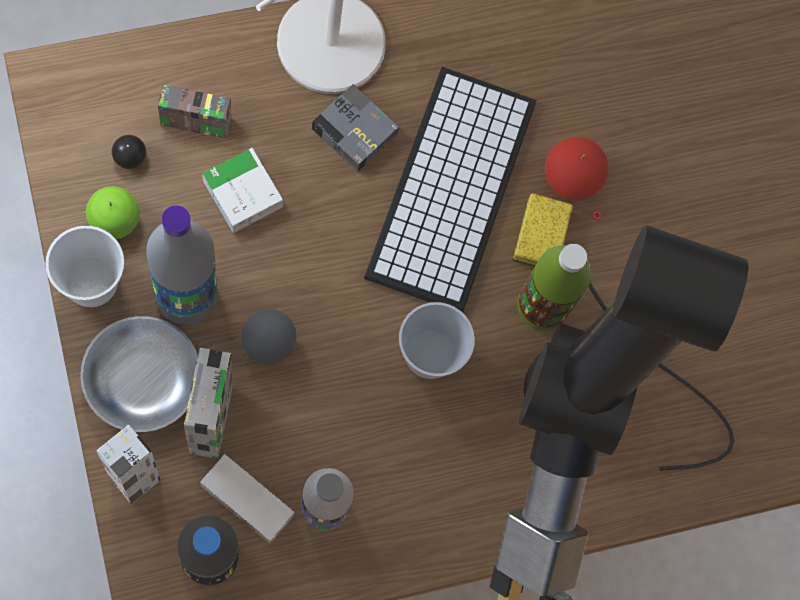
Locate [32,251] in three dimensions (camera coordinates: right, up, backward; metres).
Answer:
(-0.597, 0.079, -2.742)

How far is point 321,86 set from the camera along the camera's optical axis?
214.9 cm

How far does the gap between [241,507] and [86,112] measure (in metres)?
0.543

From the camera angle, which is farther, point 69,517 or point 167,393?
point 69,517

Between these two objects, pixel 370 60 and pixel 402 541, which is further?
pixel 370 60

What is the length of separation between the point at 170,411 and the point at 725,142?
794mm

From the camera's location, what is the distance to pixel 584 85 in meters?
2.195

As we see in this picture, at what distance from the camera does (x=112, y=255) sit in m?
2.036

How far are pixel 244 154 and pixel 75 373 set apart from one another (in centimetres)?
34.0

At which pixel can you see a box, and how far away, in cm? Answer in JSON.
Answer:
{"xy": [355, 127], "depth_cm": 212.3}

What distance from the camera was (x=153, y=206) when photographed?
2.102m

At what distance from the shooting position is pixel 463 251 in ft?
6.900

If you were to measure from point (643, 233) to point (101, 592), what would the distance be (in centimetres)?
140.9

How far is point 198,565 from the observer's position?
73.56 inches

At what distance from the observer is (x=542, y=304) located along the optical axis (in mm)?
2006

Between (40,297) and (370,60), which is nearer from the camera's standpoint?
(370,60)

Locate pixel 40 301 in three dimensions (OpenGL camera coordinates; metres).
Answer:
(-0.580, -0.002, -2.721)

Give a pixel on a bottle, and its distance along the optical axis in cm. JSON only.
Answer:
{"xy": [554, 286], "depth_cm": 195.0}

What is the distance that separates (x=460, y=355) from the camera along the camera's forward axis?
2.048 meters
